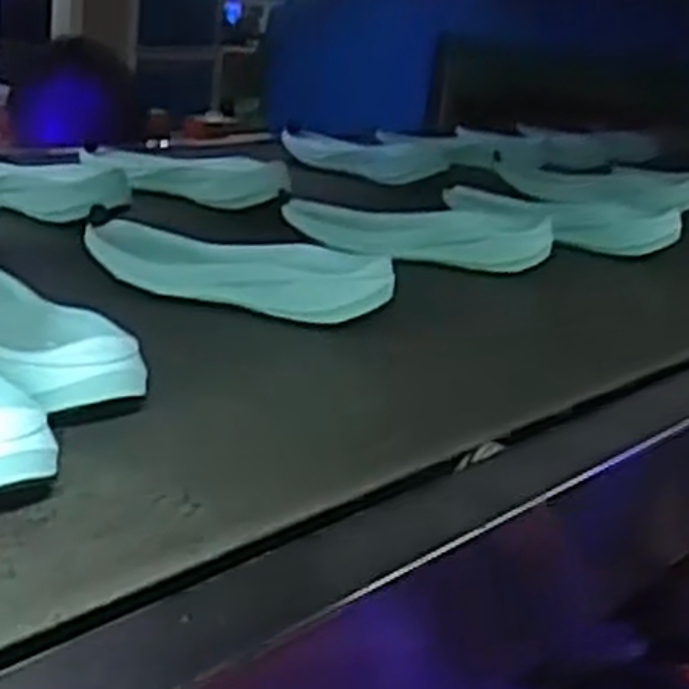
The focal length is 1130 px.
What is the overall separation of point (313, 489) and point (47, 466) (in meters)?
0.11

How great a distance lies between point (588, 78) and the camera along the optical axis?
1.74m

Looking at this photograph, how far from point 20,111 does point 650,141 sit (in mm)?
924

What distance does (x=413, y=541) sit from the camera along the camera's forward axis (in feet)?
1.41

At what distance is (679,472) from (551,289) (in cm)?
64.5

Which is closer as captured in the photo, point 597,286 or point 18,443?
point 18,443

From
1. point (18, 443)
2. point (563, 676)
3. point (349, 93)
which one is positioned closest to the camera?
point (18, 443)

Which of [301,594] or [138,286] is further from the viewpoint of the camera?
[138,286]

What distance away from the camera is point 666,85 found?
5.537 feet

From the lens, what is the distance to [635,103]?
1.73 metres

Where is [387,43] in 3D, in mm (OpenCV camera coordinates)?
(65, -469, 1835)

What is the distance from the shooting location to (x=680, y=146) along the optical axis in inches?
68.67

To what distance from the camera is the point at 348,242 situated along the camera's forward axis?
3.020 feet

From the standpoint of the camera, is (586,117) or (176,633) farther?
(586,117)

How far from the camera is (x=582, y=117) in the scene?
1.79m

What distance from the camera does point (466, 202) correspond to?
1.10 metres

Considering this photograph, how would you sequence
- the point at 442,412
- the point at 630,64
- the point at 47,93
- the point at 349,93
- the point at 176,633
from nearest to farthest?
the point at 176,633 < the point at 442,412 < the point at 47,93 < the point at 630,64 < the point at 349,93

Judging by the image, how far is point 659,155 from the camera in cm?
178.4

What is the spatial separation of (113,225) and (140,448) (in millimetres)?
324

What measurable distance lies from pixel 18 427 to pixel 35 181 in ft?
1.75

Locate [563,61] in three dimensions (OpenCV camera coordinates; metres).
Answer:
(0.320, -0.413, 1.742)

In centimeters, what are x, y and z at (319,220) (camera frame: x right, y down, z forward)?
(-2.1, -10.1, 94.8)

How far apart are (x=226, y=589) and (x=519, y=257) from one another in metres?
0.59
